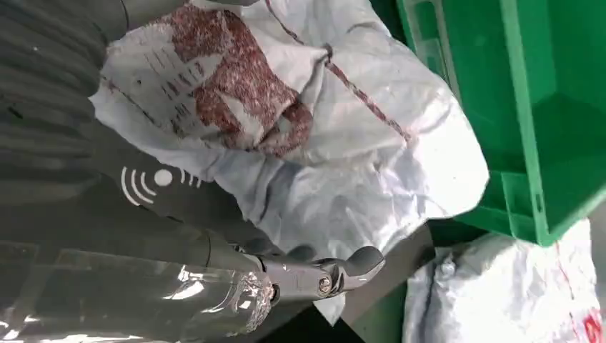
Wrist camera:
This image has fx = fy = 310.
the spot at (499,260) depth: 36 cm
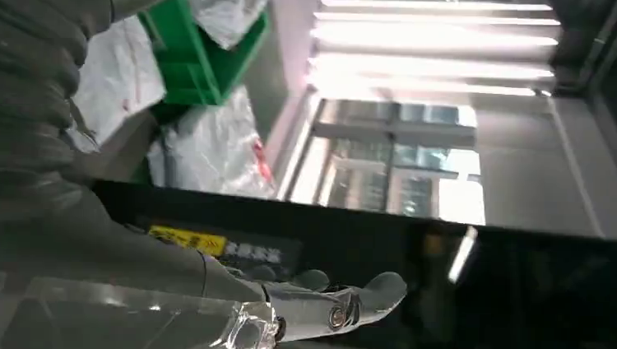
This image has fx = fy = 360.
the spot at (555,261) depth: 32 cm
